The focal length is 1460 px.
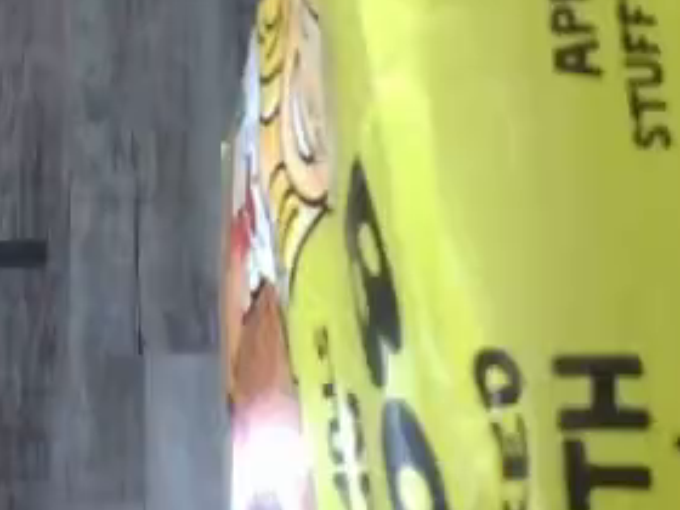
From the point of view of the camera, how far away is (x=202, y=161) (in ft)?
3.447

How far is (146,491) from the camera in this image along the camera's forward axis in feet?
3.267

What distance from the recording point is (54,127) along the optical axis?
1039 mm

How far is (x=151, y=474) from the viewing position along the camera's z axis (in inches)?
39.32

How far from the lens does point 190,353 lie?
3.348 feet
